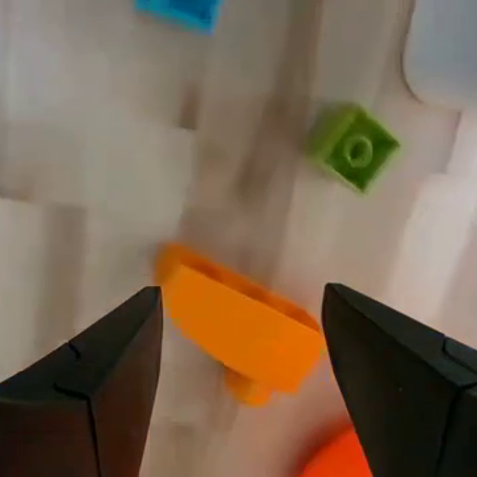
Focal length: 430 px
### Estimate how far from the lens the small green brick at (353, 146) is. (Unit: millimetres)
205

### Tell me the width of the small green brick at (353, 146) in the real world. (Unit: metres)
0.040

